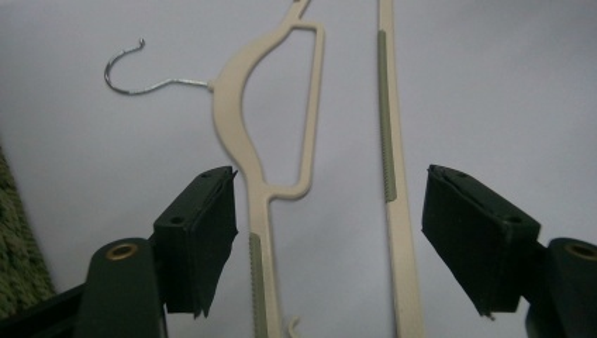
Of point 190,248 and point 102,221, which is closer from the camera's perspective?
point 190,248

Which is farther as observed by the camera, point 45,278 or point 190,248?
point 45,278

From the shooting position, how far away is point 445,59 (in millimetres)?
233

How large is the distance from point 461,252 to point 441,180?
0.021 meters

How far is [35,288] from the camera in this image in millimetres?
130

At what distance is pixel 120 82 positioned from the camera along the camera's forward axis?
210 mm

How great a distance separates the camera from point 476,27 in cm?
25.3

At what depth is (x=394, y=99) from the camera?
21.0cm

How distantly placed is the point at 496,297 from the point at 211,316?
0.119m

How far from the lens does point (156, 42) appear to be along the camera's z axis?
0.757 ft

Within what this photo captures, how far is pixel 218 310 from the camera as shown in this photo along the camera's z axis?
144 millimetres

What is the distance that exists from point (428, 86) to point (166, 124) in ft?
0.596

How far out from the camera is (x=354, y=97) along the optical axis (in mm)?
211

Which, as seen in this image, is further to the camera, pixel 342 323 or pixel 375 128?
pixel 375 128

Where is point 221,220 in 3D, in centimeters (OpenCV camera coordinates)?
(-2.2, 1.4, 8.6)

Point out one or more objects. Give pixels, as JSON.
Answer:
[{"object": "hanger", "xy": [240, 111]}]

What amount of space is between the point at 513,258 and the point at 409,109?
0.510ft

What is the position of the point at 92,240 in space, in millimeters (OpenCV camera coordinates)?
(-107, 37, 158)
